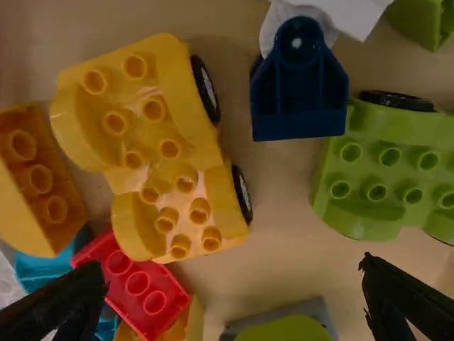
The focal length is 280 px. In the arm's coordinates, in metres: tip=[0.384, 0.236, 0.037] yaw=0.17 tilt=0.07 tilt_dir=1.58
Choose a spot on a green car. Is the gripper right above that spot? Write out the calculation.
Green car: at (386, 174)
Spot straight below the gripper: (233, 227)
Error right in the picture ≈ 0.064 m
Error up in the picture ≈ 0.024 m
Picture right, in the arm's axes = (cos(yaw), sin(yaw)) = (cos(0.17), sin(0.17)) = (0.986, 0.169)
Picture up, in the arm's axes = (-sin(yaw), cos(yaw)) = (-0.169, 0.986)
Move = error right × picture right + error up × picture up = 0.064 × (0.986, 0.169) + 0.024 × (-0.169, 0.986) = (0.059, 0.034) m
New position = tip + move = (0.384, 0.236) + (0.059, 0.034) = (0.443, 0.270) m
Length of the move = √(0.059² + 0.034²) = 0.068 m
Lined up (within 0.02 m)? 0.068 ≥ 0.02, so no
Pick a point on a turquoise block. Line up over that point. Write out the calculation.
Turquoise block: at (45, 268)
Spot straight below the gripper: (233, 227)
Error right in the picture ≈ -0.098 m
Error up in the picture ≈ -0.031 m
Picture right, in the arm's axes = (cos(yaw), sin(yaw)) = (cos(0.17), sin(0.17)) = (0.986, 0.169)
Picture up, in the arm's axes = (-sin(yaw), cos(yaw)) = (-0.169, 0.986)
Move = error right × picture right + error up × picture up = -0.098 × (0.986, 0.169) + (-0.031) × (-0.169, 0.986) = (-0.091, -0.047) m
New position = tip + move = (0.384, 0.236) + (-0.091, -0.047) = (0.293, 0.189) m
Length of the move = √((-0.091)² + (-0.047)²) = 0.102 m
Already lined up (within 0.02 m)? 0.102 ≥ 0.02, so no
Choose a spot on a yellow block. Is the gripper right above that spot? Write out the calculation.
Yellow block: at (193, 323)
Spot straight below the gripper: (233, 227)
Error right in the picture ≈ -0.024 m
Error up in the picture ≈ -0.073 m
Picture right, in the arm's axes = (cos(yaw), sin(yaw)) = (cos(0.17), sin(0.17)) = (0.986, 0.169)
Picture up, in the arm's axes = (-sin(yaw), cos(yaw)) = (-0.169, 0.986)
Move = error right × picture right + error up × picture up = -0.024 × (0.986, 0.169) + (-0.073) × (-0.169, 0.986) = (-0.011, -0.076) m
New position = tip + move = (0.384, 0.236) + (-0.011, -0.076) = (0.373, 0.160) m
Length of the move = √((-0.011)² + (-0.076)²) = 0.077 m
Lined up (within 0.02 m)? 0.077 ≥ 0.02, so no
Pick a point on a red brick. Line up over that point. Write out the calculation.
Red brick: at (145, 293)
Spot straight below the gripper: (233, 227)
Error right in the picture ≈ -0.048 m
Error up in the picture ≈ -0.051 m
Picture right, in the arm's axes = (cos(yaw), sin(yaw)) = (cos(0.17), sin(0.17)) = (0.986, 0.169)
Picture up, in the arm's axes = (-sin(yaw), cos(yaw)) = (-0.169, 0.986)
Move = error right × picture right + error up × picture up = -0.048 × (0.986, 0.169) + (-0.051) × (-0.169, 0.986) = (-0.039, -0.058) m
New position = tip + move = (0.384, 0.236) + (-0.039, -0.058) = (0.345, 0.178) m
Length of the move = √((-0.039)² + (-0.058)²) = 0.070 m
Already lined up (within 0.02 m)? 0.070 ≥ 0.02, so no
